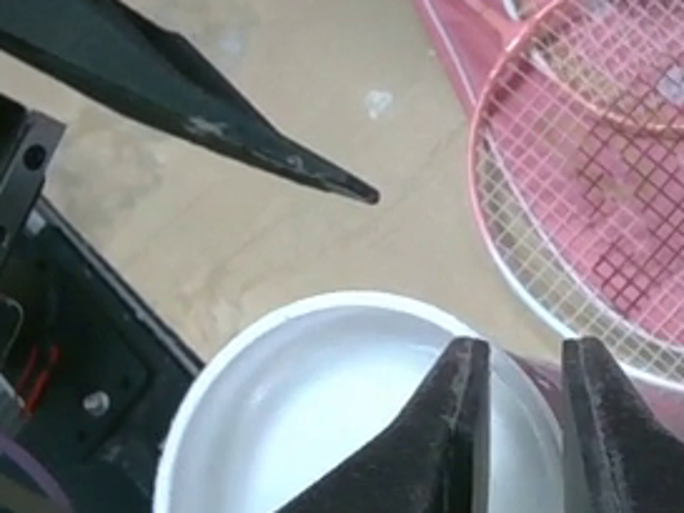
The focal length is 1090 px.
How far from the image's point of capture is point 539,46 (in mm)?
568

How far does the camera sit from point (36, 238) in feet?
2.33

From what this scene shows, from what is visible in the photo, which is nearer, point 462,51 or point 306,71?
point 462,51

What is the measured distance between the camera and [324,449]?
17.3cm

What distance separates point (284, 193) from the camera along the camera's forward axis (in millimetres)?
643

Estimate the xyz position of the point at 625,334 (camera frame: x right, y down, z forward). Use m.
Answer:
(0.138, 0.038, 0.519)

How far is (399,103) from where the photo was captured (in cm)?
61.8

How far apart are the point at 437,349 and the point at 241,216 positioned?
0.50m

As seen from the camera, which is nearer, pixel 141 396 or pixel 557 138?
pixel 557 138

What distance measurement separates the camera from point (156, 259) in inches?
26.66

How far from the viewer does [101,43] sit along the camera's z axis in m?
0.21

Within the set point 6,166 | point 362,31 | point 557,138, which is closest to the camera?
point 6,166

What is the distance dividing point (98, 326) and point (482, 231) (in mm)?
249

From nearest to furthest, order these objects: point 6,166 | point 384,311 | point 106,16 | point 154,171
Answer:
point 384,311 → point 106,16 → point 6,166 → point 154,171

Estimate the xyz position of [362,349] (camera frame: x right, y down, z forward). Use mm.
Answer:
(4, 14, 169)

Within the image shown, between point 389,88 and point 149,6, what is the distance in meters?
0.18

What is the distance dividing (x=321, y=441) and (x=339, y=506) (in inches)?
3.39

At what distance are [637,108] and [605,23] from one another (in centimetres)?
5.2

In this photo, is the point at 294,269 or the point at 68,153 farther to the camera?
the point at 68,153

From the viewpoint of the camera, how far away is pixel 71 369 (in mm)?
680

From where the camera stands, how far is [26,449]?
68.6cm

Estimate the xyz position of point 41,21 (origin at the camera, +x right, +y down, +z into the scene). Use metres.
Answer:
(-0.053, -0.043, 0.208)
